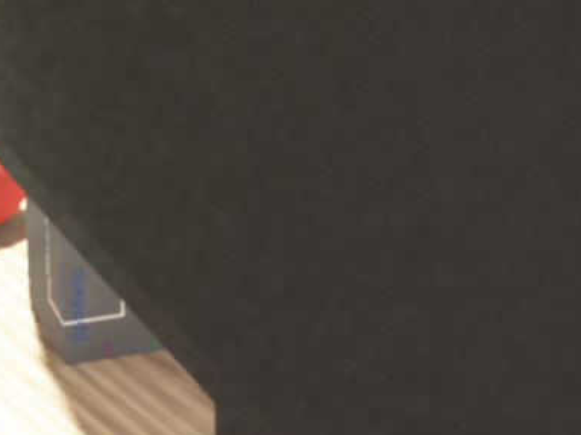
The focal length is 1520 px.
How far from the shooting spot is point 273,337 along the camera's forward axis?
1.139ft

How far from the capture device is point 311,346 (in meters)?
0.331

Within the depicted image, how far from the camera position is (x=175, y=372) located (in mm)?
666

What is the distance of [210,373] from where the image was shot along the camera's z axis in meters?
0.386

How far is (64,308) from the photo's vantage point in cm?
65.5

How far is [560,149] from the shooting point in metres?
0.241

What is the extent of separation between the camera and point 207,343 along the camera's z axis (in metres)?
0.383

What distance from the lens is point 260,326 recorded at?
353 mm
